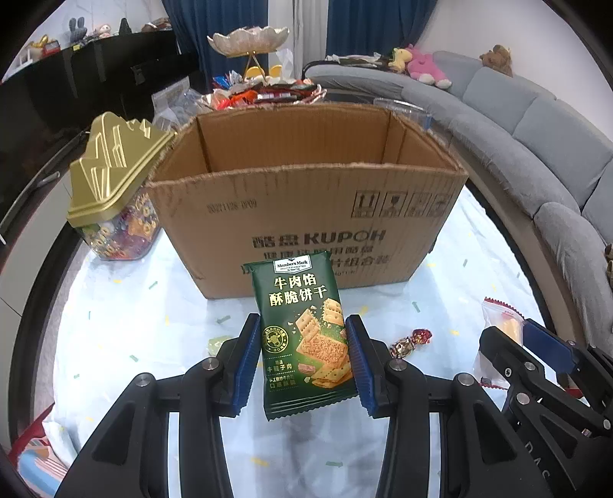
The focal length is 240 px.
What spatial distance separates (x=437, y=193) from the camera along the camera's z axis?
14.8 centimetres

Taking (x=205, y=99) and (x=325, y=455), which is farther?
(x=205, y=99)

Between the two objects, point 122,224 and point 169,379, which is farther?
point 122,224

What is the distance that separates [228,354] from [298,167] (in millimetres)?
103

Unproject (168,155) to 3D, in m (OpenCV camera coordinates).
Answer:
(-0.107, -0.083, 0.151)

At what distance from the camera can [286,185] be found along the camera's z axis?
0.443 ft

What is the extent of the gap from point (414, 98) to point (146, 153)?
1.682 metres

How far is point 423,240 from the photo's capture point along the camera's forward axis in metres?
0.193

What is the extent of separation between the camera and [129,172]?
0.227 metres

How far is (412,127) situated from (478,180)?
1.007 m

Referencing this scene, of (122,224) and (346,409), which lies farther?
(122,224)

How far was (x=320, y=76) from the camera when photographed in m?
1.375

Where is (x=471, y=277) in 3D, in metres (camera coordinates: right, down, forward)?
(0.225, 0.024, 0.258)

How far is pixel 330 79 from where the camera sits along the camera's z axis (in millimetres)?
1374

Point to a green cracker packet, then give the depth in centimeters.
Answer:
[303, 337], 11.2 centimeters

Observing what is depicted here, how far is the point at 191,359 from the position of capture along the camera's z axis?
7.83 inches

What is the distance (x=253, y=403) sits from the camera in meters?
0.178

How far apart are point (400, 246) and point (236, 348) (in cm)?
16.3
